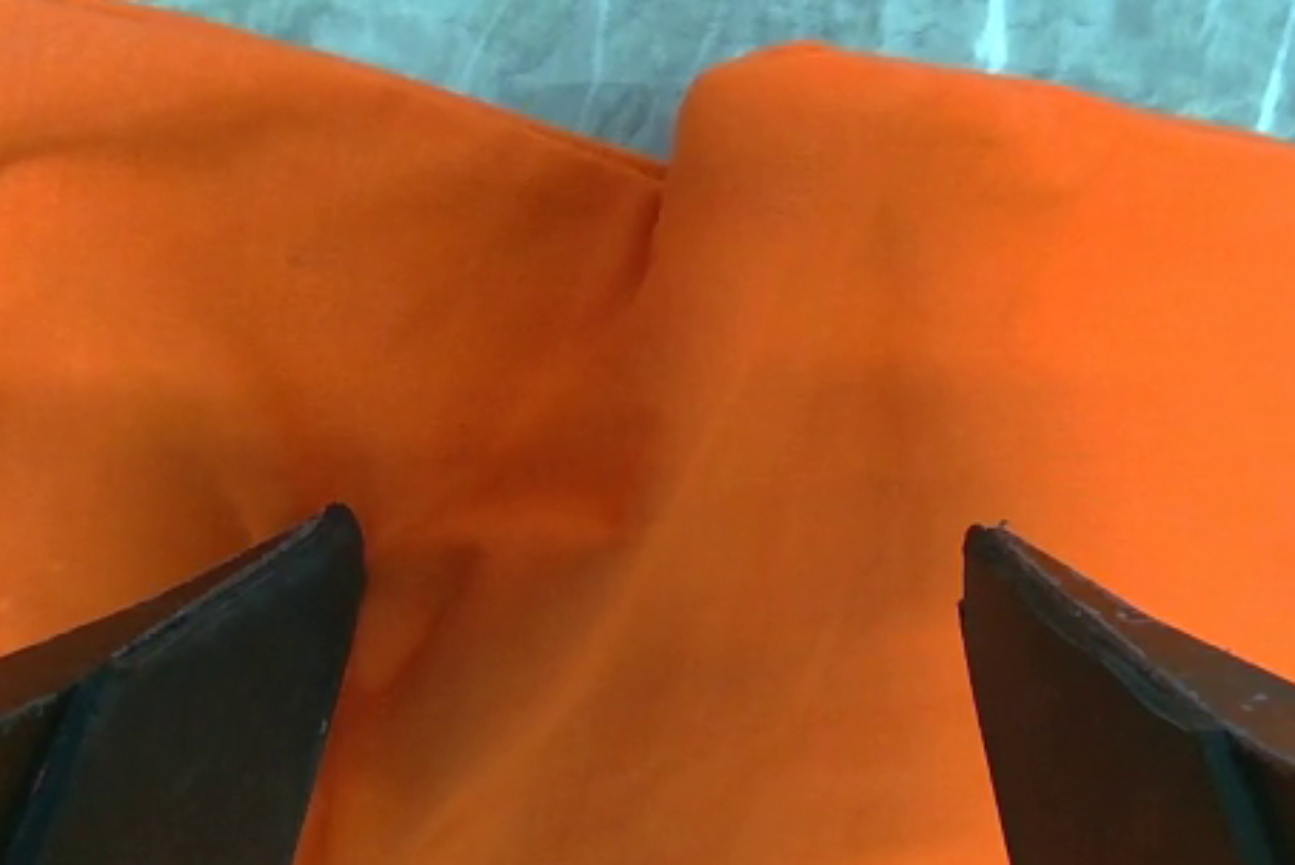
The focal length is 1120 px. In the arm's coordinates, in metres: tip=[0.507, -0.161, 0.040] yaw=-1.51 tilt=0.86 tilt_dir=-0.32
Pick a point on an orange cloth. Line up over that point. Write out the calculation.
Orange cloth: at (164, 284)
Where the gripper would land: (624, 526)
Error right in the picture ≈ -0.059 m
Error up in the picture ≈ 0.034 m
Picture right, in the arm's axes = (cos(yaw), sin(yaw)) = (cos(-1.51), sin(-1.51)) = (0.061, -0.998)
Picture up, in the arm's axes = (-sin(yaw), cos(yaw)) = (0.998, 0.061)
Move = error right × picture right + error up × picture up = -0.059 × (0.061, -0.998) + 0.034 × (0.998, 0.061) = (0.030, 0.061) m
Target = tip + move = (0.507, -0.161) + (0.030, 0.061) = (0.537, -0.100) m
Distance to move = √(0.030² + 0.061²) = 0.068 m
Lined up before moving (within 0.02 m)? 0.068 ≥ 0.02, so no
